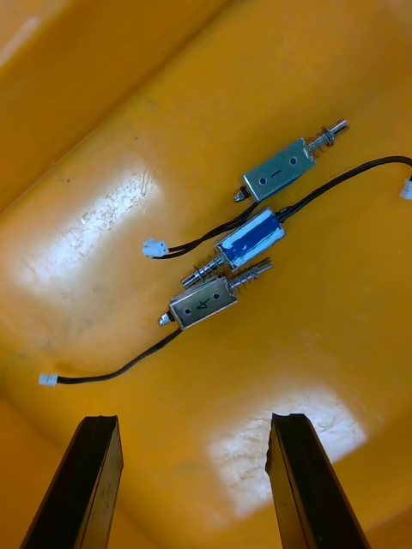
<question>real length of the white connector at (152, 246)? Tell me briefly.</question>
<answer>About 1.2 cm.</answer>
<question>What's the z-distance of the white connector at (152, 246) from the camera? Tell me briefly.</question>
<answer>The camera is 16.7 cm from the white connector at (152, 246).</answer>
